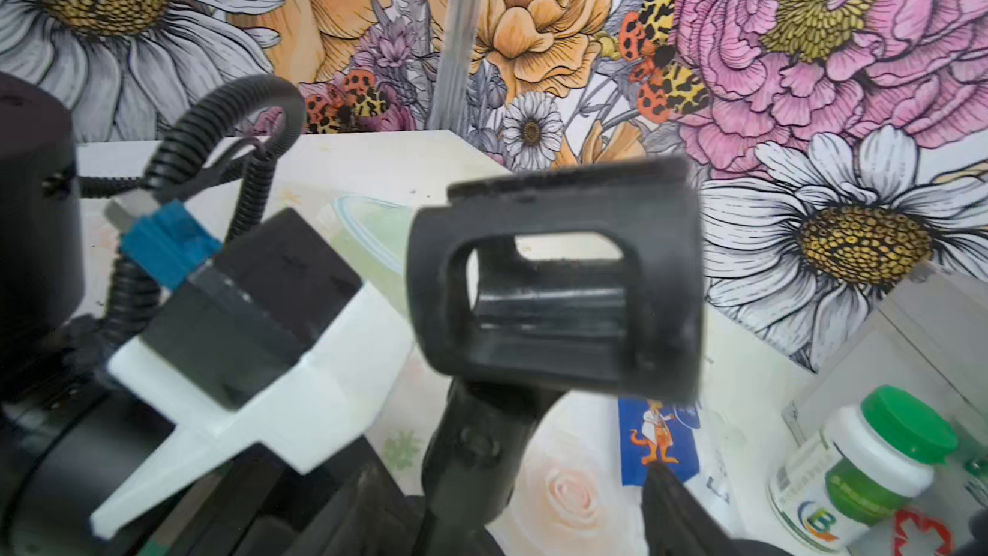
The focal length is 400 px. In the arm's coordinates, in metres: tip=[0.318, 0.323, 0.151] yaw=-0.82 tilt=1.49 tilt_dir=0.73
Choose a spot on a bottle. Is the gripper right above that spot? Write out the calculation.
Bottle: pixel (864, 463)
Where the gripper would land: (514, 479)
Error right in the image ≈ 0.231 m
Error up in the image ≈ 0.086 m
Image right, in the arm's axes = (cos(yaw), sin(yaw)) = (cos(-0.82), sin(-0.82)) = (0.682, -0.731)
Image up, in the arm's axes = (-sin(yaw), cos(yaw)) = (0.731, 0.682)
Move = error right * image right + error up * image up = 0.231 * (0.682, -0.731) + 0.086 * (0.731, 0.682) = (0.220, -0.110) m
New position = tip + move = (0.318, 0.323) + (0.220, -0.110) = (0.538, 0.213) m
Length of the move = sqrt(0.220^2 + (-0.110)^2) = 0.246 m
Lined up (within 0.02 m)? 0.246 >= 0.02, so no
